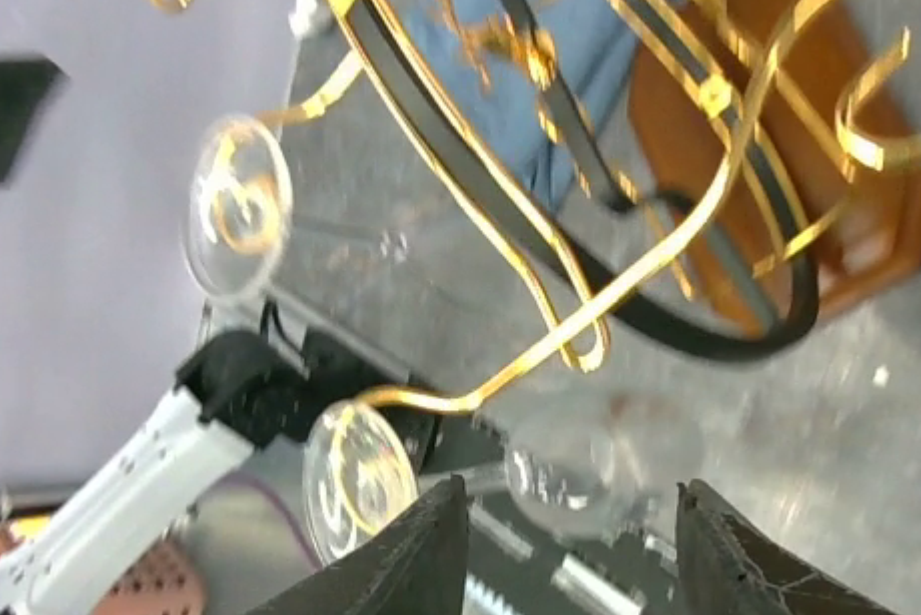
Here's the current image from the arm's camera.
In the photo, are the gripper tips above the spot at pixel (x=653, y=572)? Yes.
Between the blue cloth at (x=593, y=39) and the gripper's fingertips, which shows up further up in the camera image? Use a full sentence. The blue cloth at (x=593, y=39) is further up in the camera image.
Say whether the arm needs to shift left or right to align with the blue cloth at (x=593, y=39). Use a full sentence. To grasp the blue cloth, the jaws have to slide right.
